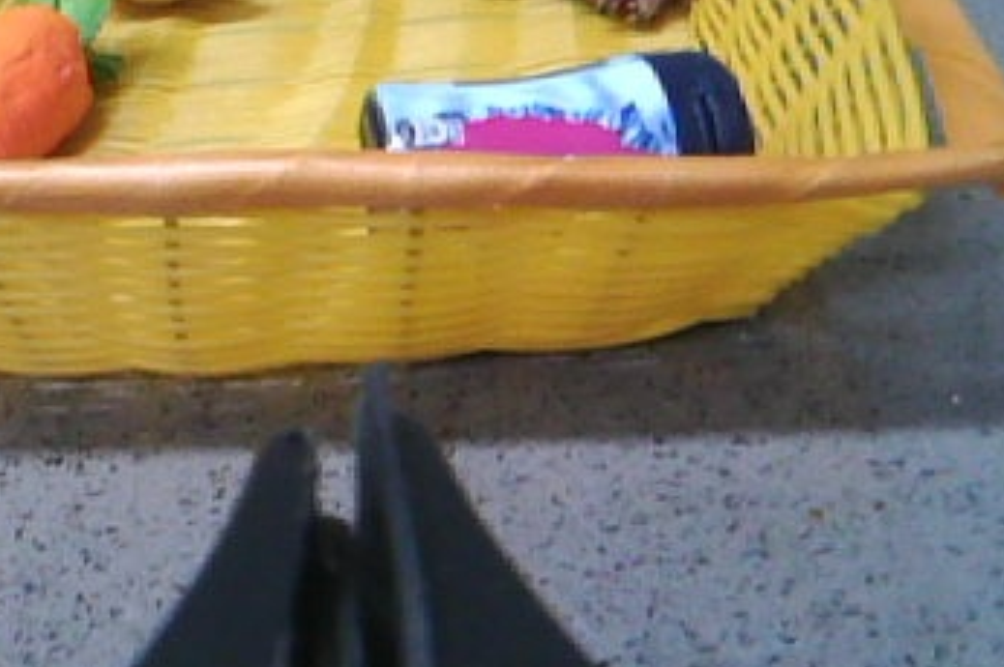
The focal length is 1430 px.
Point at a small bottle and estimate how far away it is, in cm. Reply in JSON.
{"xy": [651, 102], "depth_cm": 29.9}
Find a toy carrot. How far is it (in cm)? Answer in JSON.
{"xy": [13, 91], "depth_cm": 39.2}
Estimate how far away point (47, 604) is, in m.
0.253
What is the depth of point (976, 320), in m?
0.309
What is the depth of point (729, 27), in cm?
42.3
